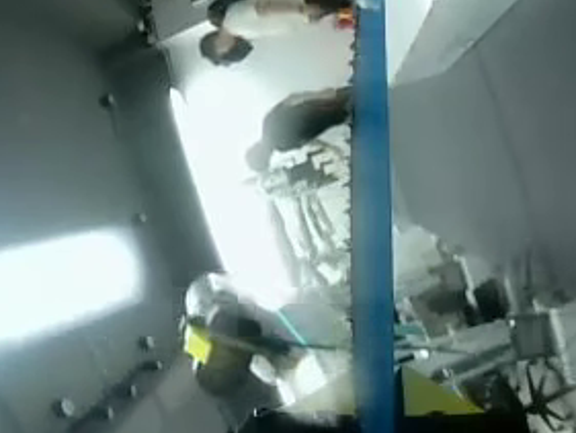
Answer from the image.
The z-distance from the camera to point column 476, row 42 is 0.50 m.
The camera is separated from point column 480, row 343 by 1.99 m.
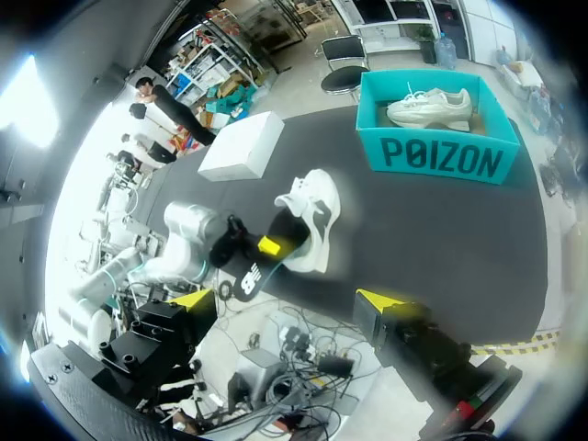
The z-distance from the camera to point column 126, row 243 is 3.00 m.
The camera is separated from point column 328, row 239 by 0.47 m.
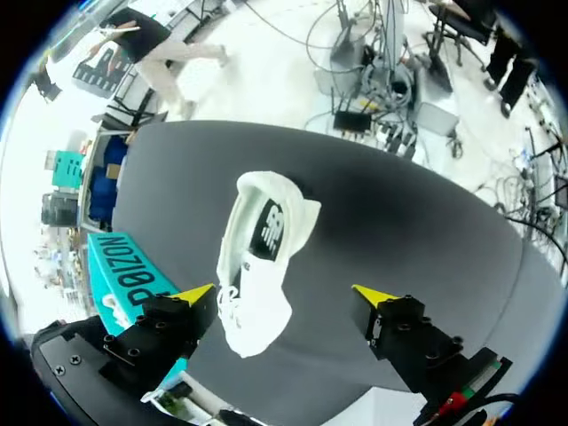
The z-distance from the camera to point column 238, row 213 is 0.22 m.
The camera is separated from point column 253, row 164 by 0.31 m.
